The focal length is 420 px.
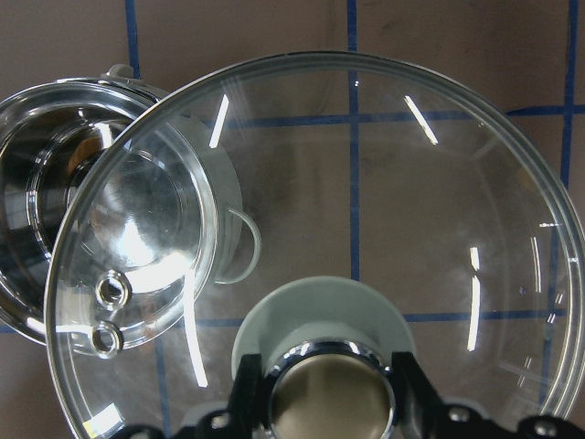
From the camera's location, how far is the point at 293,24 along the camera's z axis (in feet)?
1.501

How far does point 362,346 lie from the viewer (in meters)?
0.139

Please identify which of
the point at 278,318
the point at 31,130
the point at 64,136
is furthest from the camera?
the point at 64,136

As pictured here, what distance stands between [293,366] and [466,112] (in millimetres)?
157

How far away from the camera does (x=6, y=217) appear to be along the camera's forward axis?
1.332ft

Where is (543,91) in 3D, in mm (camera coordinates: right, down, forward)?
(268, -137, 459)

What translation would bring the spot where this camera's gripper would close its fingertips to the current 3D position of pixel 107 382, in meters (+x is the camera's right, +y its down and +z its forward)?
(-0.112, 0.028, 0.063)

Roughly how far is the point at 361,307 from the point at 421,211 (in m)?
0.290

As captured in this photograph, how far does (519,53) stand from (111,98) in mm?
414

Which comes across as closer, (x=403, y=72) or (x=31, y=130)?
(x=403, y=72)

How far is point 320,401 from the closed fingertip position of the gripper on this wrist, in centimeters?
2.6

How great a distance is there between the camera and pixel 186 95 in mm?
199

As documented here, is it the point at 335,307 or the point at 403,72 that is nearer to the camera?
the point at 335,307

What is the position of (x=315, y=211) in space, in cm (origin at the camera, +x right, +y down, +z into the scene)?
(1.9, -0.5, 46.0)

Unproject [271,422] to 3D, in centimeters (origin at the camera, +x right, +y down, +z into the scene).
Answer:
(-0.8, 6.6, 13.5)

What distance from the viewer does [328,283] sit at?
167 millimetres

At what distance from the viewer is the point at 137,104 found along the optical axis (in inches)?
13.77

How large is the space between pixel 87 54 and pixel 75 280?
0.355m

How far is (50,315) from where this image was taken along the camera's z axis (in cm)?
20.3

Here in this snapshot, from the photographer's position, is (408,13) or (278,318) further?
(408,13)

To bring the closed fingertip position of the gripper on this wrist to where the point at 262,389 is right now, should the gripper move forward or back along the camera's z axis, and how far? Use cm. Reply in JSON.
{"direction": "back", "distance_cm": 2.1}

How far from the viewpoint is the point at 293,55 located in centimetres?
19.7

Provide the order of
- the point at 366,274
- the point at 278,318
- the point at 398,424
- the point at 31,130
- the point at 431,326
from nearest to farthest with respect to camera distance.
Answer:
1. the point at 398,424
2. the point at 278,318
3. the point at 31,130
4. the point at 431,326
5. the point at 366,274

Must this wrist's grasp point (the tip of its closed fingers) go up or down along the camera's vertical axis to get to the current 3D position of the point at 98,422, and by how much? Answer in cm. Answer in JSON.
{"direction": "down", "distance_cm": 4.2}

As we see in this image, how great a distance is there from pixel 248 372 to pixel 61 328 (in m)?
0.121

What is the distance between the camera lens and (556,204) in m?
0.205

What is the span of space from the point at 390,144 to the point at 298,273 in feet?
0.521
